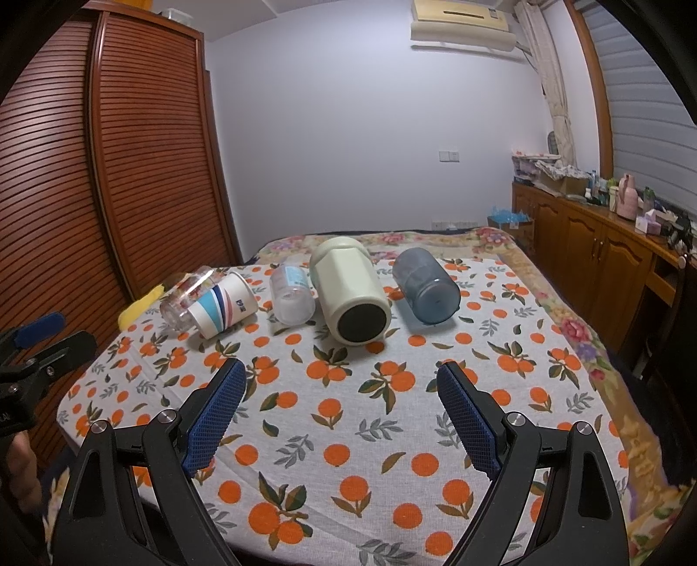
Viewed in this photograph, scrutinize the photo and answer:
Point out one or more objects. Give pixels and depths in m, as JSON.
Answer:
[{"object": "bed", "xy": [349, 436], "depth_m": 0.198}, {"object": "blue-grey cup", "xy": [425, 285], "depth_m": 0.296}, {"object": "cream flask", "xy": [351, 292], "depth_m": 0.272}]

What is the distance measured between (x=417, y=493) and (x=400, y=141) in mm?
2218

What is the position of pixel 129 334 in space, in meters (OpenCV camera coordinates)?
(-0.366, 0.079, 0.352)

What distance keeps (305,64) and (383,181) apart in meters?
1.238

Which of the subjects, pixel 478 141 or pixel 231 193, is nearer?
pixel 478 141

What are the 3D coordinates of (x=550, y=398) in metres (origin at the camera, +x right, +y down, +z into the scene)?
(0.202, 0.106, 0.183)

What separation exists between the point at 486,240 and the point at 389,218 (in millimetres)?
1097

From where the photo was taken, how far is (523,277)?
86.8 cm

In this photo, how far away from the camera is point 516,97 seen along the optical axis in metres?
1.465

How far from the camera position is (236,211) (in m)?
2.330

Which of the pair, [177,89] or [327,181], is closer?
[177,89]

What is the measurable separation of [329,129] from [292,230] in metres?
0.957

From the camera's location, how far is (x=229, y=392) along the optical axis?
0.311 ft

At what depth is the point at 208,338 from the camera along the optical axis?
321 mm

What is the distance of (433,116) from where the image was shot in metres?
1.722

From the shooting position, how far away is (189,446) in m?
0.060

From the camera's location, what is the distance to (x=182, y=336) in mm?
343

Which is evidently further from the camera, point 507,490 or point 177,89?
point 177,89
